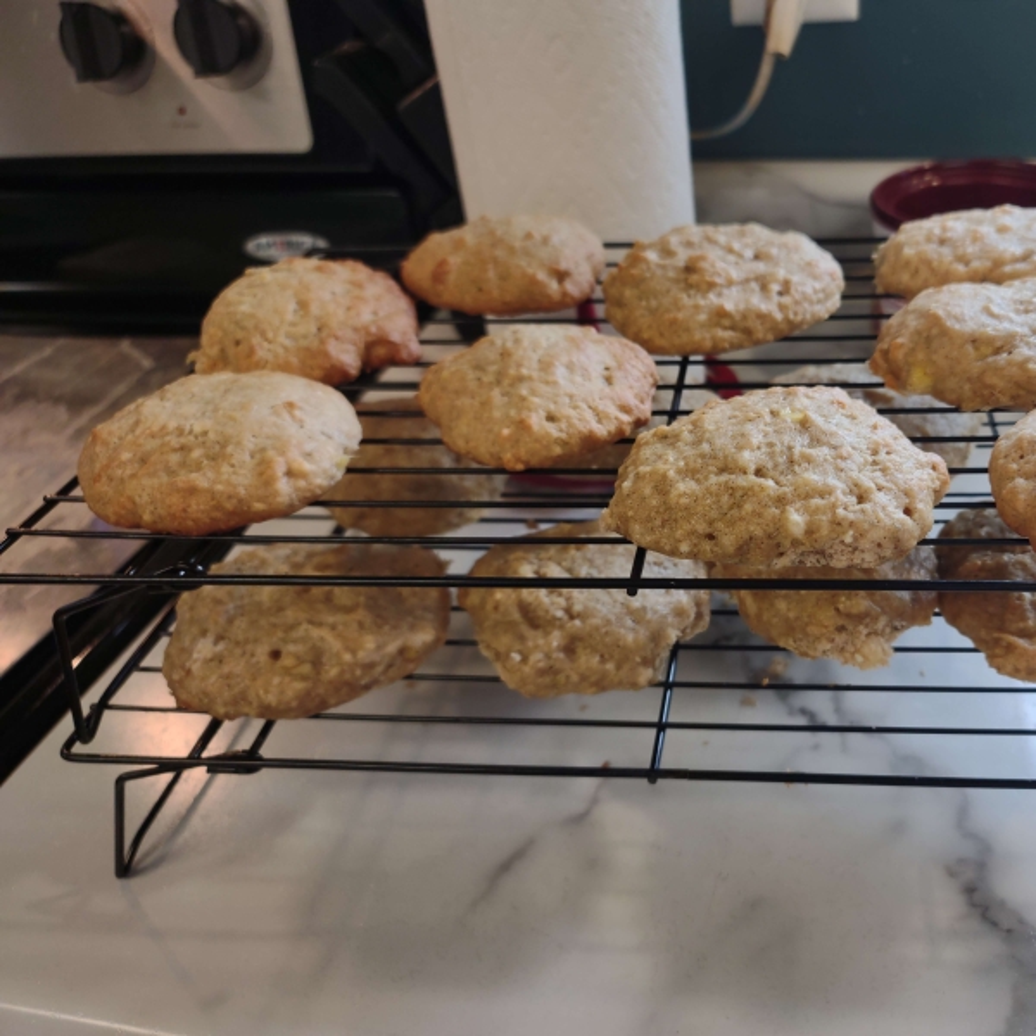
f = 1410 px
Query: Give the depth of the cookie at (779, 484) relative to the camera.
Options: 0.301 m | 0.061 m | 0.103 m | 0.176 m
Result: 0.301 m
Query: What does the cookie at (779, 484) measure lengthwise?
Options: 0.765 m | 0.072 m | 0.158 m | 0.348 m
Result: 0.072 m
